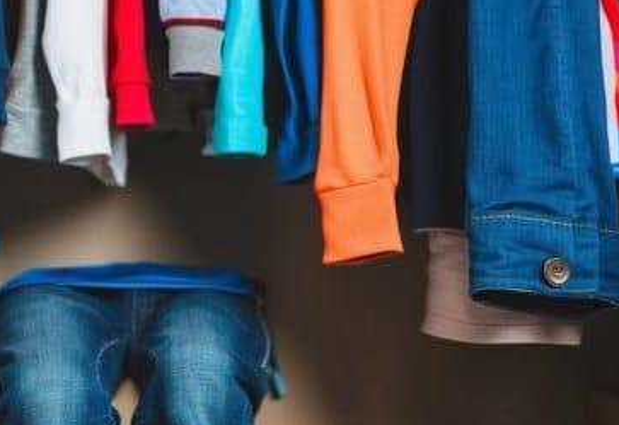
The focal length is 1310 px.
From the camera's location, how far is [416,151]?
1.23 metres

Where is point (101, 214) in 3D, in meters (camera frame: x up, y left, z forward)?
(0.00, 0.24, 1.52)

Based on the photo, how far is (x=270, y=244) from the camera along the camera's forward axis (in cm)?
155

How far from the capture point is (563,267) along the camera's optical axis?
1.09m

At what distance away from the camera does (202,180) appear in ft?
5.04

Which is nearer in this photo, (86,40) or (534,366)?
(86,40)

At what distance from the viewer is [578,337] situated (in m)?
1.20

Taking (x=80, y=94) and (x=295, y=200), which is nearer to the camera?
(x=80, y=94)

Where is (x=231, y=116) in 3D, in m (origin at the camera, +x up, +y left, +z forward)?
(0.09, 0.07, 1.18)

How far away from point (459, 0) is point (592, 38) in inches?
5.9

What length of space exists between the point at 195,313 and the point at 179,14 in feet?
0.99

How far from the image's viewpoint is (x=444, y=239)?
1.24 metres

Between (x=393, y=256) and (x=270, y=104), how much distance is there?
338 mm

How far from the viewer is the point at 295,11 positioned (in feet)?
3.99

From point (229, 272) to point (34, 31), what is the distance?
33 centimetres

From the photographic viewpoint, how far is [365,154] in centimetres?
116

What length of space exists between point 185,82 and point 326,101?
0.60 ft

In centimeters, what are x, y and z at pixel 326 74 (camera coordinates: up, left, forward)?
(12, -1, 117)

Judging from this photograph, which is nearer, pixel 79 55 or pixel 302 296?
pixel 79 55

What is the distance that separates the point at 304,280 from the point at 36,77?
478mm

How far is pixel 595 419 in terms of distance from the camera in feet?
4.98
